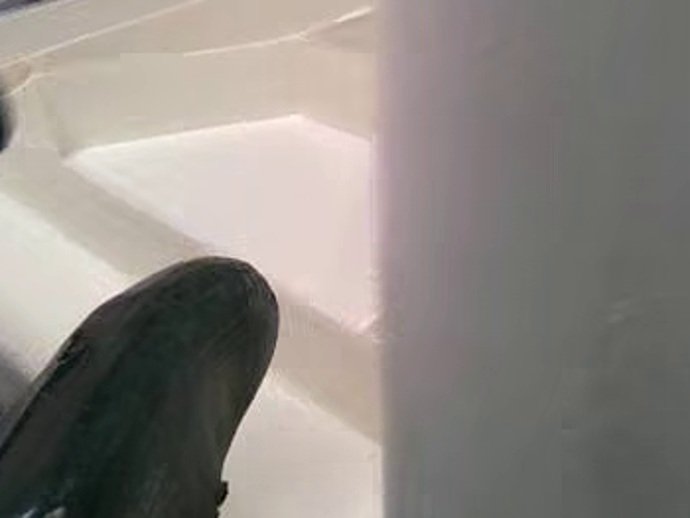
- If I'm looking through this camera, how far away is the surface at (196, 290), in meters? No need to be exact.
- 0.08 meters
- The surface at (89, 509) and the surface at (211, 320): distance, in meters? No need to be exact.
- 0.02 meters
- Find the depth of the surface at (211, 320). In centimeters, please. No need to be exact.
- 8 centimeters
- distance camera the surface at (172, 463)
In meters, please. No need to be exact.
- 0.07 meters
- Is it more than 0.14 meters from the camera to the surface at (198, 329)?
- no
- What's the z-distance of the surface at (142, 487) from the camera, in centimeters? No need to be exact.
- 7 centimeters
